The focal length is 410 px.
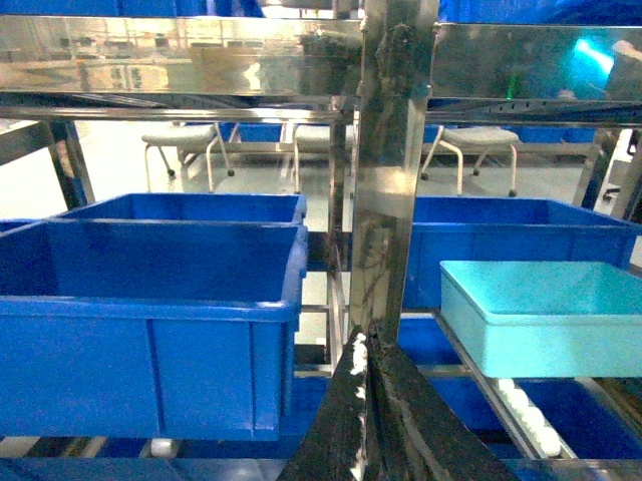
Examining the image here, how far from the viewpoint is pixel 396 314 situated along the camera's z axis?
28.9 cm

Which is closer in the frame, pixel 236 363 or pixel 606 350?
pixel 236 363

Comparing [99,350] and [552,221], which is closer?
[99,350]

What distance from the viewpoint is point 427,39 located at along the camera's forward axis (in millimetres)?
204

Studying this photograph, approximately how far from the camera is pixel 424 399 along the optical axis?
0.073 m

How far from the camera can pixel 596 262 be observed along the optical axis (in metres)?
0.773

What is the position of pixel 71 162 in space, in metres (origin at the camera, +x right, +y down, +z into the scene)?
(-0.630, -0.215, 0.991)

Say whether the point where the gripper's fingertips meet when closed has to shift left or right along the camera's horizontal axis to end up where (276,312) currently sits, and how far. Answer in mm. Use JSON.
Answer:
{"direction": "left", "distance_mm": 59}

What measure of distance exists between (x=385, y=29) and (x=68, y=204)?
1101mm

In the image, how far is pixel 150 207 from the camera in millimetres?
1055

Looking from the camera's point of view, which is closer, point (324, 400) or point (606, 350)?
point (324, 400)

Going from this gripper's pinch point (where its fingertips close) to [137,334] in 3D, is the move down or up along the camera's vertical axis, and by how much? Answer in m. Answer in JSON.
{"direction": "down", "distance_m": 0.060}

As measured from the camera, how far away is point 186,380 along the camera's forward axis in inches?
16.50

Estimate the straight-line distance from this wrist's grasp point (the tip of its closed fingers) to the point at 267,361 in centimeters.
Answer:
33.6

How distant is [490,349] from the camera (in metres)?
0.561

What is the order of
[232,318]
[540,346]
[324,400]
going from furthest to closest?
[540,346] → [232,318] → [324,400]

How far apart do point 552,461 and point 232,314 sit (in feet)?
1.254

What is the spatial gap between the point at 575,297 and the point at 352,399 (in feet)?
2.816

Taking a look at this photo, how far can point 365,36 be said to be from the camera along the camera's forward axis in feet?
0.663

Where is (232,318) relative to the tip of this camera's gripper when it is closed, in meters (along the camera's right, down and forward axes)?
(-0.100, 0.042, 0.284)

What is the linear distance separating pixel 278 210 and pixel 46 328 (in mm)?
693

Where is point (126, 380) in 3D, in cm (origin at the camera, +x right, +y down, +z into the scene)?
(-20.8, 13.5, 41.7)

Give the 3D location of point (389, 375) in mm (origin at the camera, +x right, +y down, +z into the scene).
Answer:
(12, 25, 80)

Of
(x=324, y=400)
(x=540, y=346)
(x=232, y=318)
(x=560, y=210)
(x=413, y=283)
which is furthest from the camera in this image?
(x=560, y=210)

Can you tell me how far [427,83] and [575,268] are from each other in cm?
70.5

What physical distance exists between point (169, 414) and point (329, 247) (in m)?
0.688

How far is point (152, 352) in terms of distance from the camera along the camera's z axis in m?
0.404
